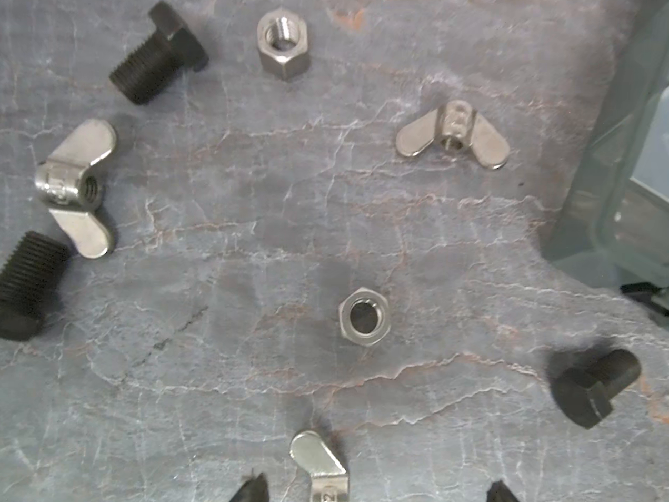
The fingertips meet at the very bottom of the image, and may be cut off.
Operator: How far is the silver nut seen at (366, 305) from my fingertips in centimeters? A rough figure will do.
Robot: About 9 cm from the silver nut seen at (366, 305).
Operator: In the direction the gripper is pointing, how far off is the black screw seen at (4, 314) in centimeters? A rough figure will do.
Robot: 6 cm in the pointing direction.
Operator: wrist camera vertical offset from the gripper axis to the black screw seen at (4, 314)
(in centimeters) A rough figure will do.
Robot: I'd say 2 cm up.
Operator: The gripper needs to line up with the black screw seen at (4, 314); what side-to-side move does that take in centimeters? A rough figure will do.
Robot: Best guess: 14 cm to the left.
